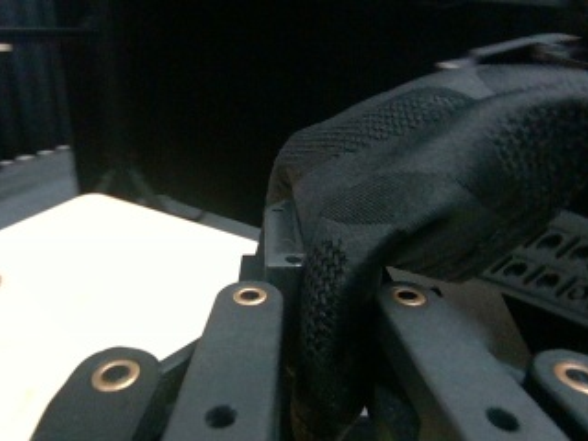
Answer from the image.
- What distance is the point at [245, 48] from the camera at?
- Approximately 116.8 centimeters.
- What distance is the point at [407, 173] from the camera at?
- Approximately 8.0 centimeters.
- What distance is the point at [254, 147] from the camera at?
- Approximately 129.7 centimeters.
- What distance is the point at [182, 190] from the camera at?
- Approximately 149.4 centimeters.
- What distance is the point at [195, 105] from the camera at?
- Approximately 131.3 centimeters.
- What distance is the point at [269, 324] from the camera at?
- Approximately 6.6 centimeters.
